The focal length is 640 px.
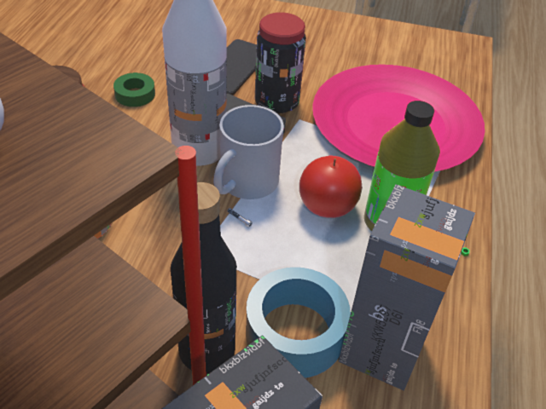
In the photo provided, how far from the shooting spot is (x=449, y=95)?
3.240ft

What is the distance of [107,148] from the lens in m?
0.37

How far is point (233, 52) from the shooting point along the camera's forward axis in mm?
1050

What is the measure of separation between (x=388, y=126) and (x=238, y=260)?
33.2cm

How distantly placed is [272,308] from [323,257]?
10.0 centimetres

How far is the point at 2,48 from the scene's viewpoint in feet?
1.42

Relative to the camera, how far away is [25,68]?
16.43 inches

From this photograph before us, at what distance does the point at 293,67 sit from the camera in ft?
2.95

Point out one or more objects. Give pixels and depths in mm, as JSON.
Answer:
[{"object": "jar", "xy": [280, 61], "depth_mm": 886}]

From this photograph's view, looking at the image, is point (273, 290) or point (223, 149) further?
point (223, 149)

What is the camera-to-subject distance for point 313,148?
907 mm

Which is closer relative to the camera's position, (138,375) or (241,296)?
(138,375)

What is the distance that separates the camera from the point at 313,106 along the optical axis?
0.94 metres

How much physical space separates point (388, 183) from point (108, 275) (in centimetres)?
35.5

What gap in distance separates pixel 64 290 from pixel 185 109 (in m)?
0.36

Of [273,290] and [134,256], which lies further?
[134,256]

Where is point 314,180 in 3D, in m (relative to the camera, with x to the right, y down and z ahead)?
(0.050, -0.029, 0.773)

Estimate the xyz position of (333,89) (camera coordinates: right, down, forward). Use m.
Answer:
(0.093, -0.177, 0.982)
